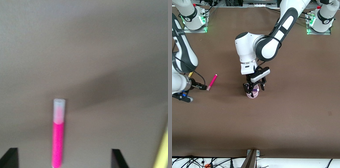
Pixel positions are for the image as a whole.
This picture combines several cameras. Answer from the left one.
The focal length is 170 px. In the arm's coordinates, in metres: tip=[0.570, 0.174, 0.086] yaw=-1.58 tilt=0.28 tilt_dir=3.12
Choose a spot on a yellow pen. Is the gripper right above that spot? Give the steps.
Yellow pen: at (166, 145)
Where the gripper would land: (69, 106)
Gap right in the image ≈ 0.158 m
Gap up in the image ≈ -0.073 m
Image right, in the arm's axes = (cos(yaw), sin(yaw)) = (cos(-1.58), sin(-1.58)) = (-0.009, -1.000)
Image up, in the arm's axes = (-sin(yaw), cos(yaw)) = (1.000, -0.009)
Move = gap right · image right + gap up · image up = 0.158 · (-0.009, -1.000) + (-0.073) · (1.000, -0.009) = (-0.074, -0.157) m
New position = tip + move = (0.570, 0.174) + (-0.074, -0.157) = (0.496, 0.017) m
Length of the move = √((-0.074)² + (-0.157)²) = 0.174 m
Lined up (within 0.02 m)? 0.174 ≥ 0.02, so no
